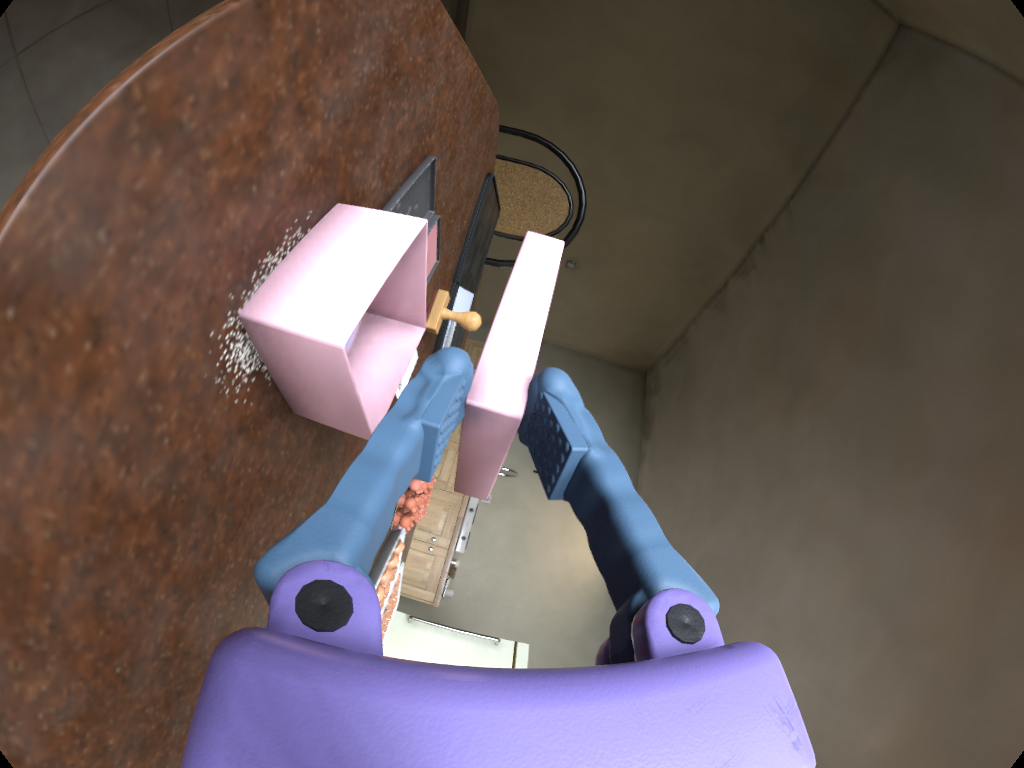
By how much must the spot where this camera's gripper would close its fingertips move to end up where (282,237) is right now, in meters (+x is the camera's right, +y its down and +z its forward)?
(-0.112, -0.079, 0.024)

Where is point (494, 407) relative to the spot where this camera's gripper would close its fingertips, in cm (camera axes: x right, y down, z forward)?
(0.0, 0.4, -1.0)

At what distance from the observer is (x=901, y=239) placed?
1.01 metres

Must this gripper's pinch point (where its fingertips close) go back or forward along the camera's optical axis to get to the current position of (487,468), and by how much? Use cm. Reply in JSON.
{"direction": "forward", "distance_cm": 3.3}

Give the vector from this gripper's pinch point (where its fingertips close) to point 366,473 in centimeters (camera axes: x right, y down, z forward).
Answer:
(-2.5, 1.6, -6.0)

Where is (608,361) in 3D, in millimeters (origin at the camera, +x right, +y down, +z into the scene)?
(1102, -257, 4235)

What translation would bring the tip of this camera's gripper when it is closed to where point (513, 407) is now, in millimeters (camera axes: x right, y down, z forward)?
(6, 4, -10)

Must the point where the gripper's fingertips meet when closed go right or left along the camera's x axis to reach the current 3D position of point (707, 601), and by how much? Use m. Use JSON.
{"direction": "right", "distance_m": 0.048}

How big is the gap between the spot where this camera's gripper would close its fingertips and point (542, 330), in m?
0.03

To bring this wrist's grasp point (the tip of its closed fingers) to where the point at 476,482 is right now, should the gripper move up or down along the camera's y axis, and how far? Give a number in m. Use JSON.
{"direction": "down", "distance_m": 0.047}

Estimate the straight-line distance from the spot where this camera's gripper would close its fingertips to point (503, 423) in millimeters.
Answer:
12

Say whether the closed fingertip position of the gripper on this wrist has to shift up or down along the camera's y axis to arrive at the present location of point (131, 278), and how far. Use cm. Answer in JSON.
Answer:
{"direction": "up", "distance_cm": 3.9}

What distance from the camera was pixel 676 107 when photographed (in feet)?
5.79

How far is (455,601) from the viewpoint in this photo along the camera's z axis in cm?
283.7

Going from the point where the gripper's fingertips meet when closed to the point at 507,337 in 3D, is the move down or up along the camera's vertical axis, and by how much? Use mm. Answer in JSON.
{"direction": "up", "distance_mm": 21}

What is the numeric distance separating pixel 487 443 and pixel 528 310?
0.06m

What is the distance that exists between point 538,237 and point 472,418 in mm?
103

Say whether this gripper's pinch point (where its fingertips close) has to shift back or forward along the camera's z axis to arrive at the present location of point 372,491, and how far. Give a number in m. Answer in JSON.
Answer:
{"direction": "back", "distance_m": 0.064}

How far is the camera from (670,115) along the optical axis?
5.988 feet

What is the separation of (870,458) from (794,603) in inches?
29.63
